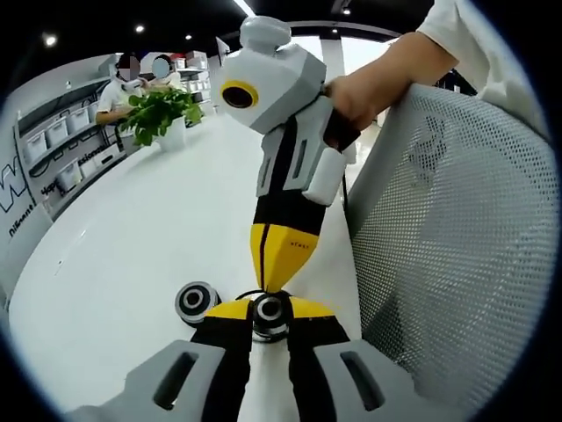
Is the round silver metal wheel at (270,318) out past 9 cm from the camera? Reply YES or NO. YES
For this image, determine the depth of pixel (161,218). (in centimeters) 27.9 cm
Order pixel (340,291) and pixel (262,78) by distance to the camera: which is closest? pixel (262,78)
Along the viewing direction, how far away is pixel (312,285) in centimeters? 16.2 cm
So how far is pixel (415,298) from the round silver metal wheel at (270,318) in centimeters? 12.1 cm
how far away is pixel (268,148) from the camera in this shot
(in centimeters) 15.8 cm
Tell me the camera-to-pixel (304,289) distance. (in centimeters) 16.0 cm
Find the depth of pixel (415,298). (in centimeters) 11.0 cm
